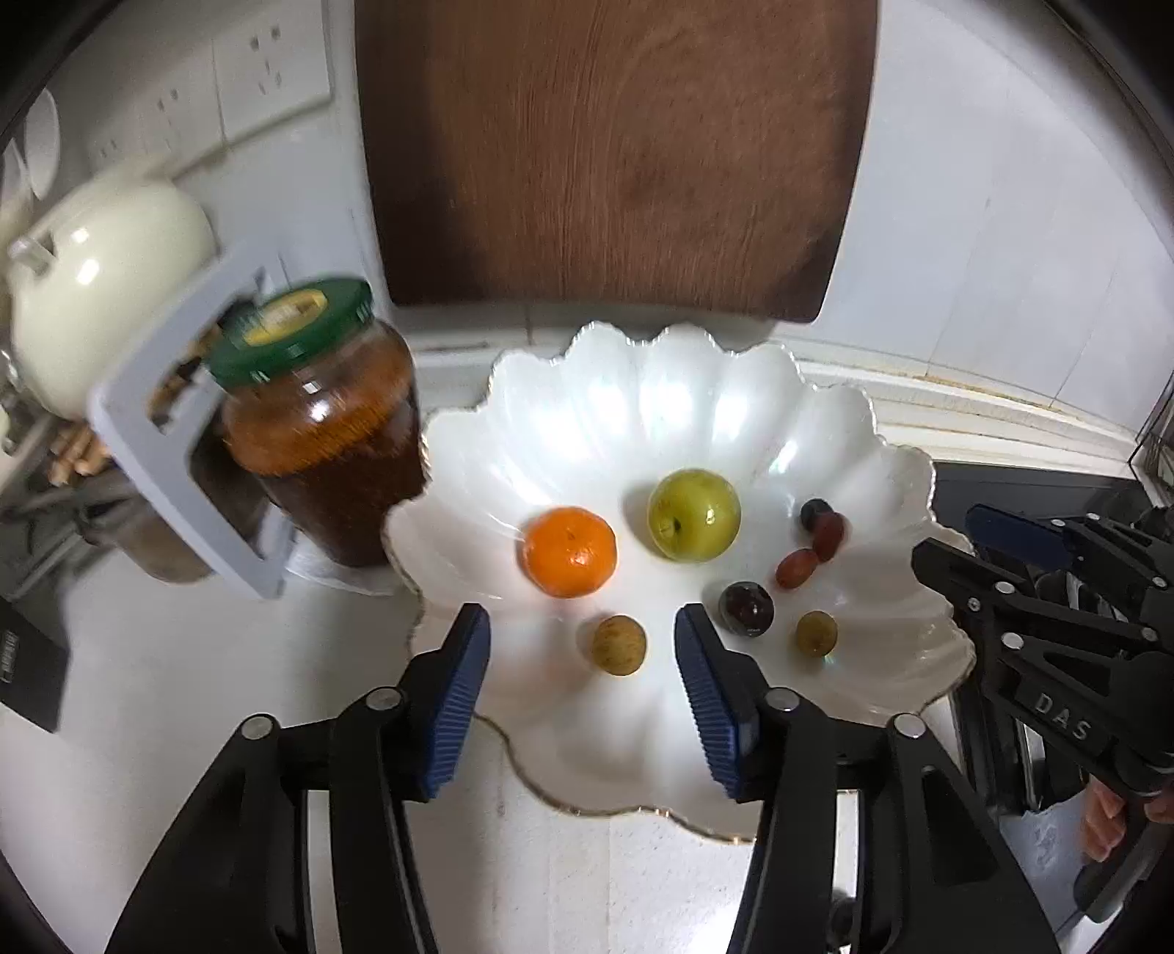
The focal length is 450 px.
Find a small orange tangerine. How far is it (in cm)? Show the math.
Location: (569, 548)
Edges: (521, 552), (615, 552)
Span in the image = 615 - 521 = 94 px
True span: about 4.5 cm
Distance from the camera = focal length * true span / span in the image = 450 * 4.5 / 94 = 21.5 cm
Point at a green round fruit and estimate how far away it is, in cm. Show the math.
Location: (695, 511)
Edges: (648, 515), (740, 515)
Span in the image = 740 - 648 = 92 px
True span: about 4.7 cm
Distance from the camera = focal length * true span / span in the image = 450 * 4.7 / 92 = 23.0 cm
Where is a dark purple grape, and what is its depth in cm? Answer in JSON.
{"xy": [748, 607], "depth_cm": 19.7}
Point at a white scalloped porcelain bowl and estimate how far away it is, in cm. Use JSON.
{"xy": [585, 428], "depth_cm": 27.6}
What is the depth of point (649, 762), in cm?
15.9
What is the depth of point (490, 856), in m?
0.150
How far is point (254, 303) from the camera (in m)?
0.206
